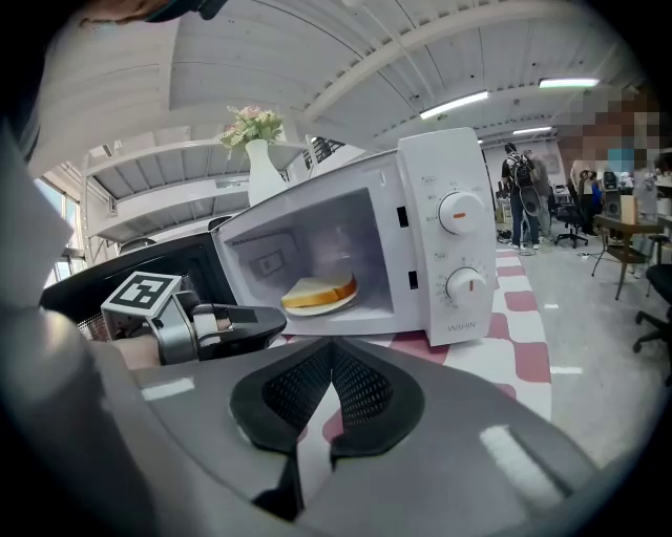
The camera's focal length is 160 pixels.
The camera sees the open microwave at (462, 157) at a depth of 0.11 m.
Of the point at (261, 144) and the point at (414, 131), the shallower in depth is the point at (261, 144).
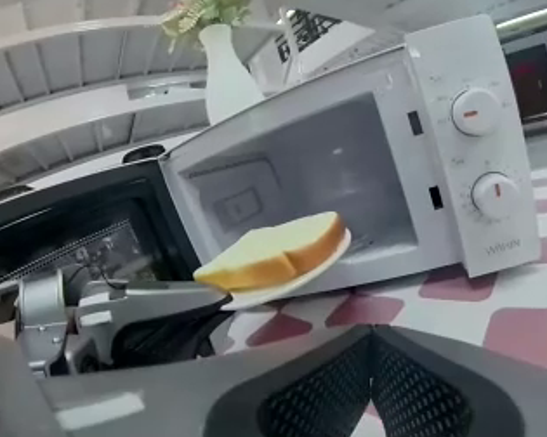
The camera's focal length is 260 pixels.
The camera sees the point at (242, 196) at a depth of 0.52 m.
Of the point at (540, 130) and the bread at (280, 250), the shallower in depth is the bread at (280, 250).
